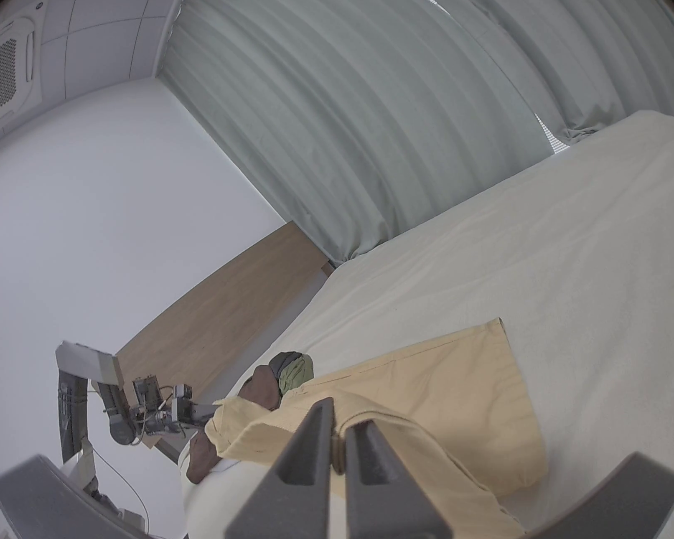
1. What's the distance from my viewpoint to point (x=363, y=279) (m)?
about 0.946 m
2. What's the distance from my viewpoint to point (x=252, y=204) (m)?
about 1.451 m
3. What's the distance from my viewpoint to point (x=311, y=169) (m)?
about 1.253 m
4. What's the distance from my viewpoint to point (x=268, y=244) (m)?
about 1.336 m
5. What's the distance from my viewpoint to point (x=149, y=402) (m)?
about 0.317 m
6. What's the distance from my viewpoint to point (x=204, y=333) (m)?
about 0.910 m
